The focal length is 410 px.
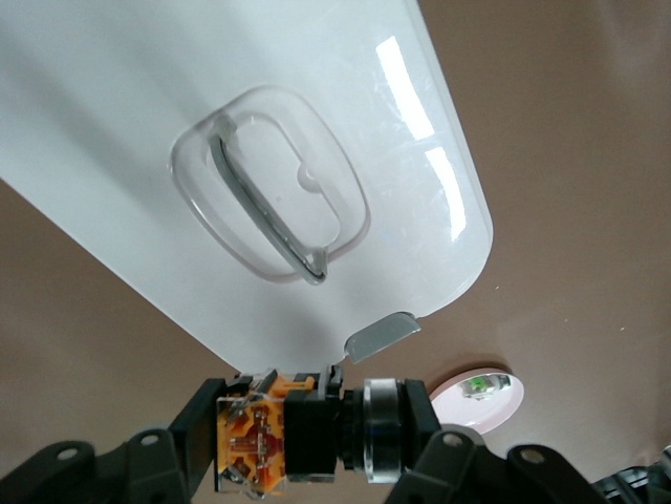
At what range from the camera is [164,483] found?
0.285 feet

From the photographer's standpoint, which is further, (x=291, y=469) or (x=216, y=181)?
(x=216, y=181)

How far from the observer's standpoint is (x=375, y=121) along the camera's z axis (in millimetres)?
239

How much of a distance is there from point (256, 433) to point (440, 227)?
0.675ft

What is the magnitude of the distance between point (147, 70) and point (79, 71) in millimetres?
31

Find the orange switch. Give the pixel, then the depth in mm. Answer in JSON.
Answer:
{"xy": [304, 429], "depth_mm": 126}

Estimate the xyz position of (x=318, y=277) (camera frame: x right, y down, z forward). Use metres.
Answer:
(-0.013, 0.013, 0.260)

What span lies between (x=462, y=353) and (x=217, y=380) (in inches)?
21.25

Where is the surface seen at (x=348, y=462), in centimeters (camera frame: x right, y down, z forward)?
(0.3, 6.6, 12.9)

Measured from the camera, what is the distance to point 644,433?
94.2 centimetres

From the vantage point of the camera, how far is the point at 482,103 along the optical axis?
406 millimetres

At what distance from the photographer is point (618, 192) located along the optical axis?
1.671 ft

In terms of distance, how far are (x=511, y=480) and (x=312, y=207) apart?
0.194 meters

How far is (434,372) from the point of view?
0.640 metres

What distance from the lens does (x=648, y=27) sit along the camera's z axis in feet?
1.299

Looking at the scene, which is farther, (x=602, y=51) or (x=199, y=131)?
(x=602, y=51)

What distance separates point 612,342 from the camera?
0.701 meters

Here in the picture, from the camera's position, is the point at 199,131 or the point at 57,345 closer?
the point at 199,131
